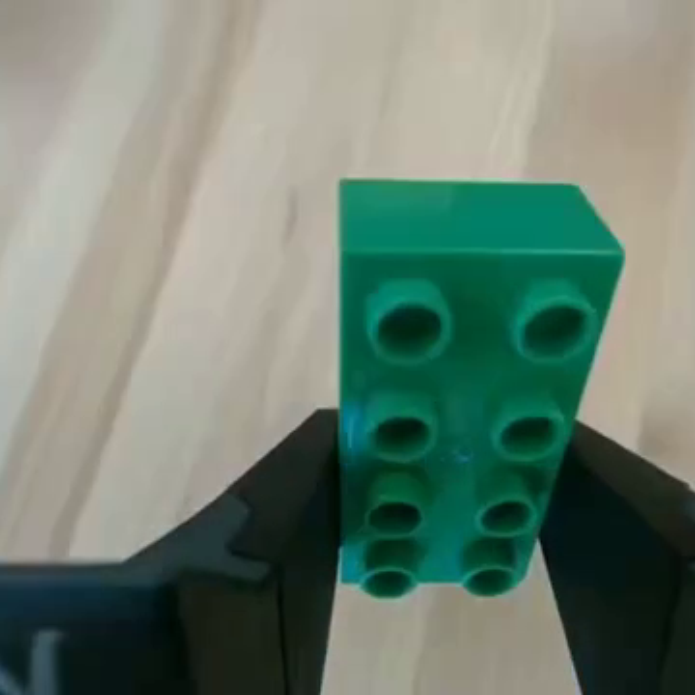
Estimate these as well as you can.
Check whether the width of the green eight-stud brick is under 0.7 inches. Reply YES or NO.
NO.
